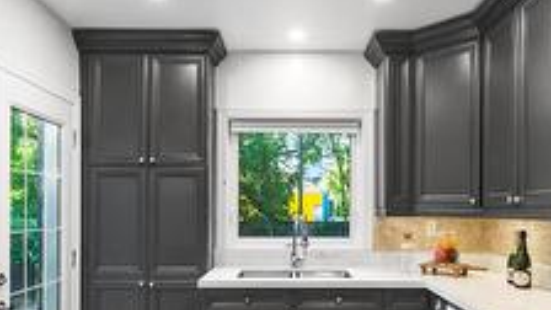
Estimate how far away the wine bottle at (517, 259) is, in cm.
302.1
